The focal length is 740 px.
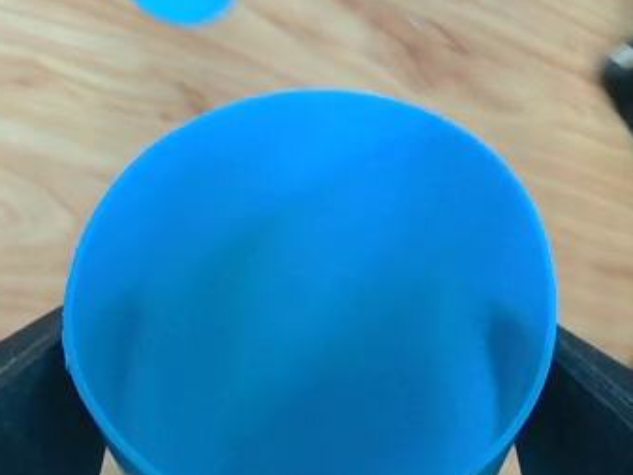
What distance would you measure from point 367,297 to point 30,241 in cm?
24.7

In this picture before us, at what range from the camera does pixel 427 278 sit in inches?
6.30

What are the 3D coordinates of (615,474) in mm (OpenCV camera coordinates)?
(37, 29, 91)

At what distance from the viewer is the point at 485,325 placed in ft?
0.481

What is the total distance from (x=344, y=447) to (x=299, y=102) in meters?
0.091

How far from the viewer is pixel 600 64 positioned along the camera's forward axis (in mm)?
566

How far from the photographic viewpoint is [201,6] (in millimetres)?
430

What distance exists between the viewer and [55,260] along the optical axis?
1.212ft

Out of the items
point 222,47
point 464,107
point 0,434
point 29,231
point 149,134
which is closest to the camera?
point 0,434

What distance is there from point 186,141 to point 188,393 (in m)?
0.064

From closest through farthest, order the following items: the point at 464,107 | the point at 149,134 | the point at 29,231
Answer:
the point at 29,231 < the point at 149,134 < the point at 464,107

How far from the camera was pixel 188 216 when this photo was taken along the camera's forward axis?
0.151 meters

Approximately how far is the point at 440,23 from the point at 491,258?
0.400 metres

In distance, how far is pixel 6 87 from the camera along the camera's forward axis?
376 millimetres

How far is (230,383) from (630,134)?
477 mm

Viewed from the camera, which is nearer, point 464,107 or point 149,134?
point 149,134

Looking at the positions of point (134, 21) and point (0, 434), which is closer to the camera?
point (0, 434)

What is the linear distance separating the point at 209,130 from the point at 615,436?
8.8cm

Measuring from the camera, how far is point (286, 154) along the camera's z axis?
0.150 m

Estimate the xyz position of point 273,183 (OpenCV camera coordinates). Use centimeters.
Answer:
(-0.9, -1.2, 15.5)

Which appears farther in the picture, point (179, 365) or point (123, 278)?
point (179, 365)

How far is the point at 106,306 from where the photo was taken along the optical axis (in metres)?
0.133

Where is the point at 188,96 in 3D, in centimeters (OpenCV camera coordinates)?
(-7.3, -8.0, 41.7)
